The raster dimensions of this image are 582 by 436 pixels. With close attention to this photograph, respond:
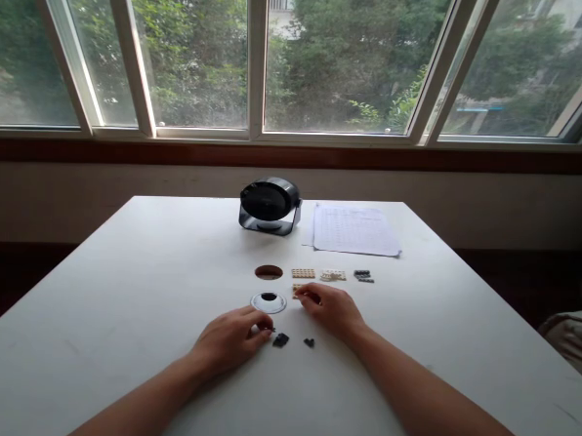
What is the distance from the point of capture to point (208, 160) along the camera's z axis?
1.50m

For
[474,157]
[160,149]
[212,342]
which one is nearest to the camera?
[212,342]

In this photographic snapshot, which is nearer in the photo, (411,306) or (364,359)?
(364,359)

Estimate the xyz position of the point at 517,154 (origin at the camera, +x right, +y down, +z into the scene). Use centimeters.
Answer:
(109.4, -40.9, 159.9)

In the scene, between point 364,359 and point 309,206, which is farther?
point 309,206

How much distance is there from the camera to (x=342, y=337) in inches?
18.42

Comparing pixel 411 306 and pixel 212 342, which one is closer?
pixel 212 342

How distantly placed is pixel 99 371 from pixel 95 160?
4.665 feet

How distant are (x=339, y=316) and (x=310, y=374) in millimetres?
114

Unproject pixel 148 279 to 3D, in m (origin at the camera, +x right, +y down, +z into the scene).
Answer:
(-0.298, 0.169, 0.606)

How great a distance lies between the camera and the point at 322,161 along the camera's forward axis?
155.4 cm

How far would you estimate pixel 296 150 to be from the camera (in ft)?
4.79

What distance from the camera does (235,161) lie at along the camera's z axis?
1.52 meters

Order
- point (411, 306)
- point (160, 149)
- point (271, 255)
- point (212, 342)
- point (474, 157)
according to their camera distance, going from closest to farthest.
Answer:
point (212, 342) → point (411, 306) → point (271, 255) → point (160, 149) → point (474, 157)

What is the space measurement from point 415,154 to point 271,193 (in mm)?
1064

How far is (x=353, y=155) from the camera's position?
1496 millimetres

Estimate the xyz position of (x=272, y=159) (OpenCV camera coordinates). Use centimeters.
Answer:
(-9.9, -37.9, 149.4)

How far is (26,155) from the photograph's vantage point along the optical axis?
56.13 inches

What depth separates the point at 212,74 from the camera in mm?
6561

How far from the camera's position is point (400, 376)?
0.39m

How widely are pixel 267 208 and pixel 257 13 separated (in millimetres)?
933

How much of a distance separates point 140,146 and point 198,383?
4.490 ft

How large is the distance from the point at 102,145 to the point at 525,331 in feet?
5.52
